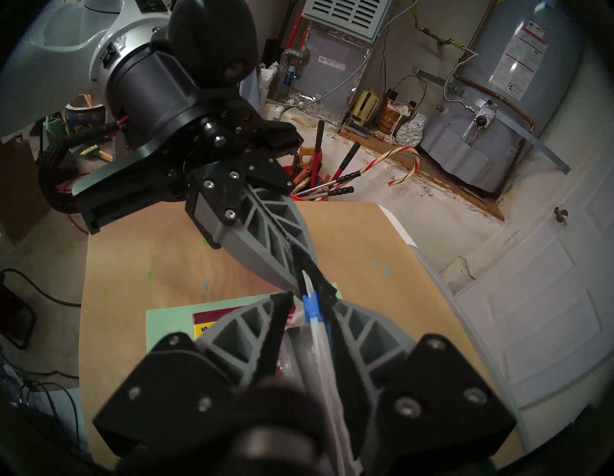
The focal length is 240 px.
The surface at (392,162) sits 1.21 m from the camera.
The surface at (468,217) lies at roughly 1.28 m from the camera.
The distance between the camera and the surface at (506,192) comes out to 1.32 m.
